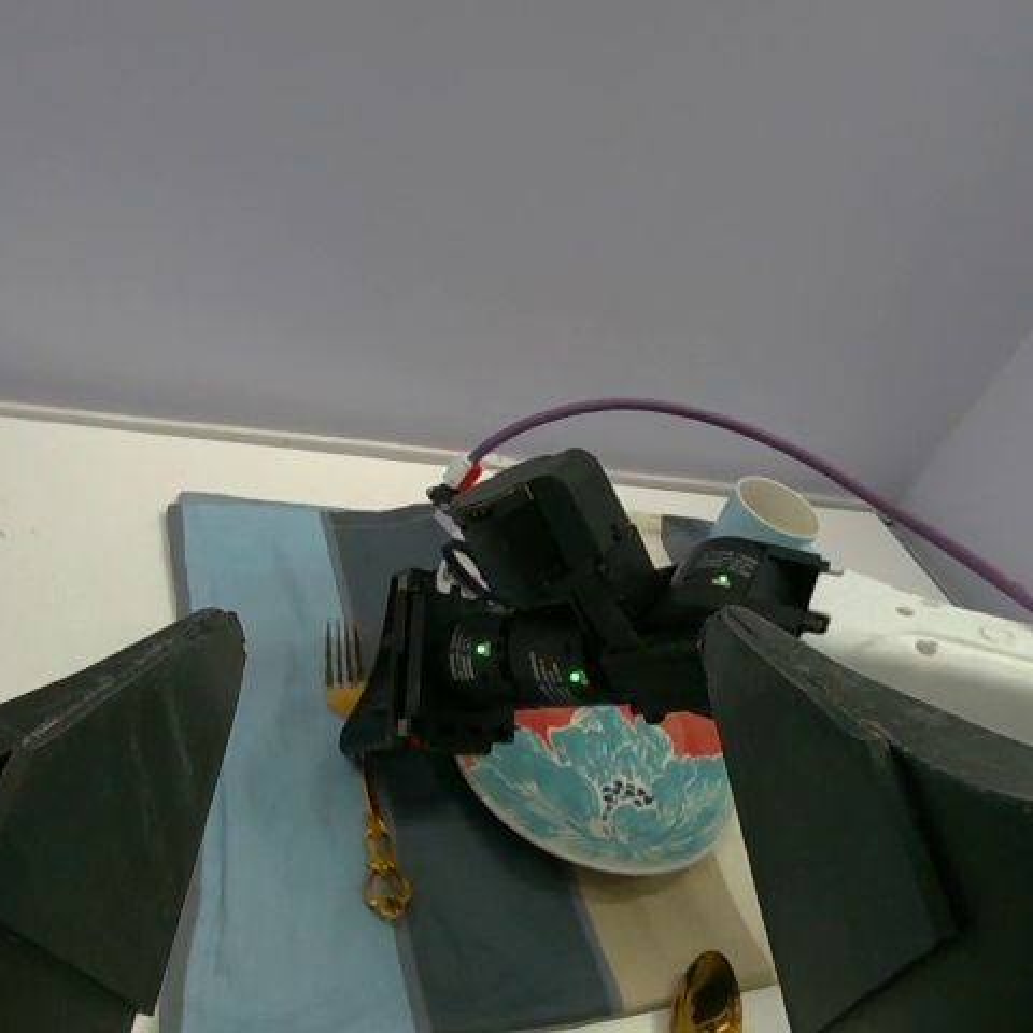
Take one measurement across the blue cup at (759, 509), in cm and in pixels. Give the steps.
True span ~ 8.6 cm
Endpoints: (725, 505), (817, 518)
Span in pixels = sqrt((817 - 725)**2 + (518 - 505)**2) = 93 px
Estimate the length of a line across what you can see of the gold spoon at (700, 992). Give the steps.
True span ~ 3.4 cm
Endpoints: (678, 992), (739, 992)
Span in pixels = 739 - 678 = 61 px
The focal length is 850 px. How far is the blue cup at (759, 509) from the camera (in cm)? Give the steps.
Distance from the camera = focal length * true span / span in pixels = 850 * 8.6 / 93 = 78.6 cm
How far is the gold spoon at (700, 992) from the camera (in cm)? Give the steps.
Distance from the camera = focal length * true span / span in pixels = 850 * 3.4 / 61 = 47.4 cm
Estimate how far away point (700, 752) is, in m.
0.604
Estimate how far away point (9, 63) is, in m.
0.541
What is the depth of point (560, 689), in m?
0.403
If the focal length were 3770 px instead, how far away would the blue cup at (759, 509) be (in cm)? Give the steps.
Distance from the camera = focal length * true span / span in pixels = 3770 * 8.6 / 93 = 348.6 cm
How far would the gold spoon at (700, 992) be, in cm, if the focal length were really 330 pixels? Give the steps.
Distance from the camera = focal length * true span / span in pixels = 330 * 3.4 / 61 = 18.4 cm
